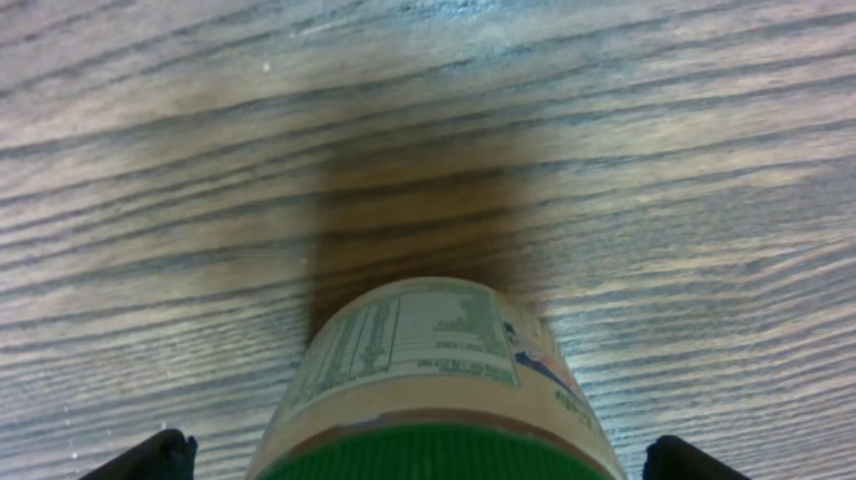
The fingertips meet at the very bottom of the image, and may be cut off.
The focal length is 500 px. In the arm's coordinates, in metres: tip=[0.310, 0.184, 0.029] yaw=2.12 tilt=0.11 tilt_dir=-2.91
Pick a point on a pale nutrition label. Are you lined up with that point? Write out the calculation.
Pale nutrition label: pixel (425, 331)
Where the gripper would land: (427, 365)
Error right in the image ≈ -0.001 m
Error up in the image ≈ 0.025 m
Image right, in the arm's axes = (cos(yaw), sin(yaw)) = (cos(2.12), sin(2.12)) = (-0.522, 0.853)
Image up, in the arm's axes = (-sin(yaw), cos(yaw)) = (-0.853, -0.522)
Move = error right · image right + error up · image up = -0.001 · (-0.522, 0.853) + 0.025 · (-0.853, -0.522) = (-0.021, -0.014) m
Target = tip + move = (0.310, 0.184) + (-0.021, -0.014) = (0.289, 0.170) m
Distance to move = √((-0.021)² + (-0.014)²) = 0.025 m
Lined up (within 0.02 m)? 0.025 ≥ 0.02, so no
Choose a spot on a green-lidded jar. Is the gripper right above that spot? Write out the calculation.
Green-lidded jar: pixel (434, 454)
Where the gripper would land: (427, 365)
Error right in the image ≈ -0.001 m
Error up in the image ≈ 0.023 m (measured parallel to the ground, though from here the point appears below the landing spot)
Image right, in the arm's axes = (cos(yaw), sin(yaw)) = (cos(2.12), sin(2.12)) = (-0.522, 0.853)
Image up, in the arm's axes = (-sin(yaw), cos(yaw)) = (-0.853, -0.522)
Move = error right · image right + error up · image up = -0.001 · (-0.522, 0.853) + 0.023 · (-0.853, -0.522) = (-0.019, -0.013) m
Target = tip + move = (0.310, 0.184) + (-0.019, -0.013) = (0.291, 0.171) m
Distance to move = √((-0.019)² + (-0.013)²) = 0.023 m
Lined up (within 0.02 m)? 0.023 ≥ 0.02, so no
